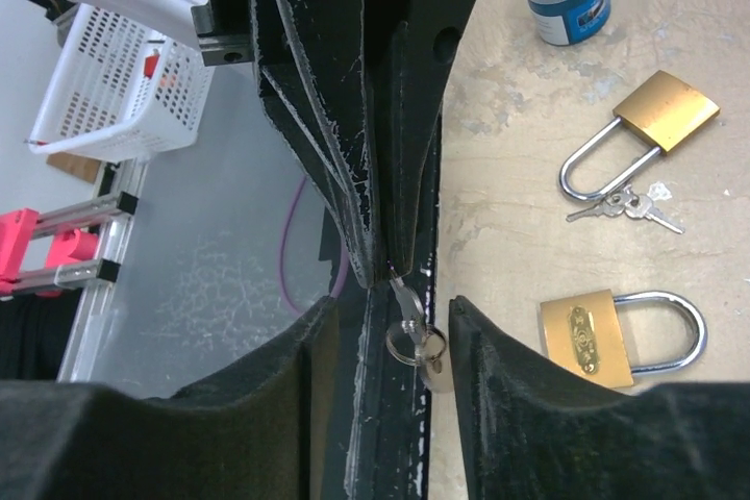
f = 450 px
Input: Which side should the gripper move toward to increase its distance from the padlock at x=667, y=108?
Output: left
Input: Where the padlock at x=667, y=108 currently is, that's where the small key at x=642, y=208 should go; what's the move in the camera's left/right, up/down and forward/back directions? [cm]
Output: right: 2.0 cm, up: 7.5 cm and forward: 0.1 cm
